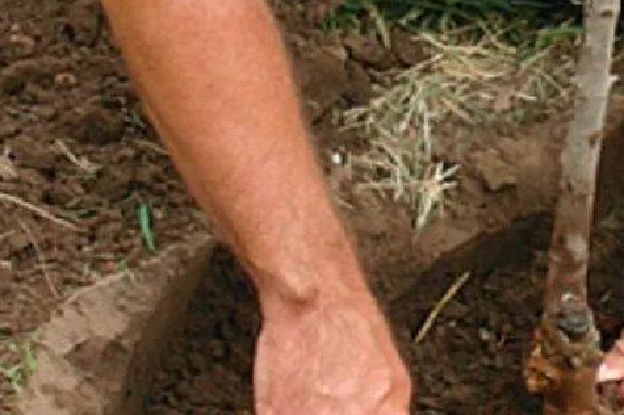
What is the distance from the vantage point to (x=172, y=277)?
8.93 feet

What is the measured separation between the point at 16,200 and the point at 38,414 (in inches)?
13.5

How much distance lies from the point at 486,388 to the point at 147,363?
46 centimetres

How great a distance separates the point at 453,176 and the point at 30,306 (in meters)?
0.61

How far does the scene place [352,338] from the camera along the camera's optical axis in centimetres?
228

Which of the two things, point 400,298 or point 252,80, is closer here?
point 252,80

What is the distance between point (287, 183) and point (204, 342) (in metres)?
0.52

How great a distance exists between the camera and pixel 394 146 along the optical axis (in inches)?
115

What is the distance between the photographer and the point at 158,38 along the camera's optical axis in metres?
2.36

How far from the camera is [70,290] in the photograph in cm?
267

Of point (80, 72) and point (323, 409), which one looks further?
point (80, 72)

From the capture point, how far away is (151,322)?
2.69 metres

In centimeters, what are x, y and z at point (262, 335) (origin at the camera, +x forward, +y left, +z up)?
(236, 5, -14)

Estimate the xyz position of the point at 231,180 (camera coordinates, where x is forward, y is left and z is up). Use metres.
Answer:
(2.34, 0.09, 0.03)

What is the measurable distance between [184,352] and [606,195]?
62cm

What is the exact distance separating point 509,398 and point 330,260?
621 millimetres

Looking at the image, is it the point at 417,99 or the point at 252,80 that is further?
the point at 417,99

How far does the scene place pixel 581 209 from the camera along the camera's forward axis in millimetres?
2189

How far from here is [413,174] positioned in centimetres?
289

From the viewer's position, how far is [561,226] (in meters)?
2.22

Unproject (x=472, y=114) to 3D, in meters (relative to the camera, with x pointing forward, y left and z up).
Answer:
(2.96, -0.22, 0.13)
